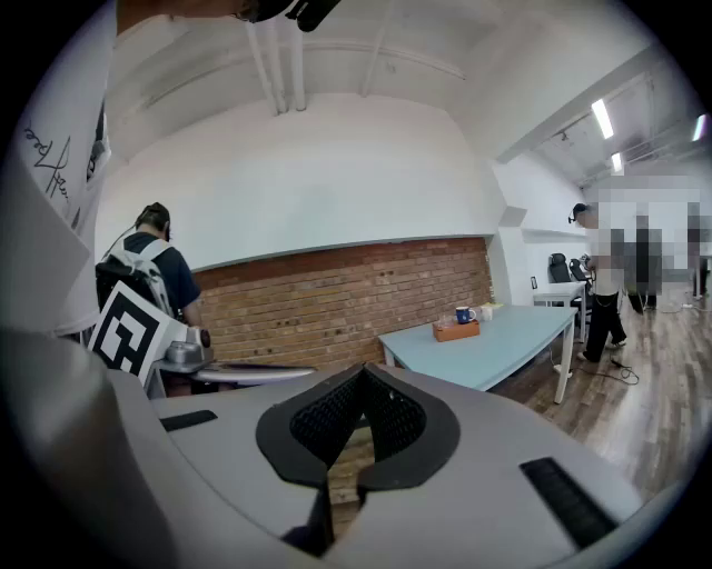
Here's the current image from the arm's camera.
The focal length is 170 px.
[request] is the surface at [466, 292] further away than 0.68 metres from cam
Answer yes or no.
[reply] Yes
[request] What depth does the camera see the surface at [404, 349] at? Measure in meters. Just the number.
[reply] 0.860
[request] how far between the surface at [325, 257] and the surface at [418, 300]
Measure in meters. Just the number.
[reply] 0.767
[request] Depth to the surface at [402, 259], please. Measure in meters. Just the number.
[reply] 1.249
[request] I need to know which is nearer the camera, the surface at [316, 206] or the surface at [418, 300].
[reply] surface at [316, 206]
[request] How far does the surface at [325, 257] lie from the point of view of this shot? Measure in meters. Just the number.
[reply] 1.154
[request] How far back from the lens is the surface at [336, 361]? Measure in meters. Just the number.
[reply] 1.123
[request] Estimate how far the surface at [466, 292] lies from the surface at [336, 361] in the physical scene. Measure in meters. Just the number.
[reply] 1.214
